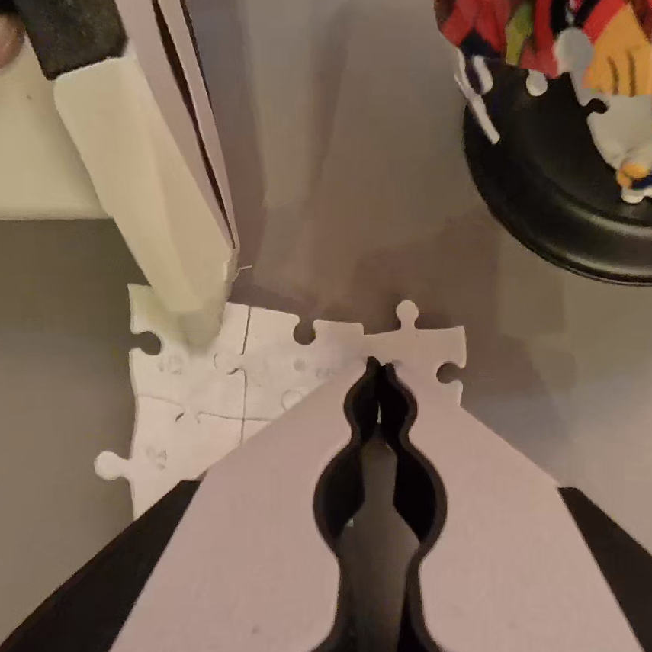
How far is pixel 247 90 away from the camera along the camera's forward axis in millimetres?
190

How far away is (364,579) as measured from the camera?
5.37 inches

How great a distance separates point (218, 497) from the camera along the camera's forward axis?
3.59 inches

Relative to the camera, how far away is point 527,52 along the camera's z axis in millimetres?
93

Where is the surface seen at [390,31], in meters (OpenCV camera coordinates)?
(0.020, -0.081, 0.193)

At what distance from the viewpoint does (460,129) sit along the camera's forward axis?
179 millimetres

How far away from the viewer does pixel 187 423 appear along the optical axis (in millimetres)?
153

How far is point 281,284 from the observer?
16.7cm

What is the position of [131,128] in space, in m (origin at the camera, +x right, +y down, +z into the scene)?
(-0.033, -0.032, 0.118)

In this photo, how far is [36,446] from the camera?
156 millimetres

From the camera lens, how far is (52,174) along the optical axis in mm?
127
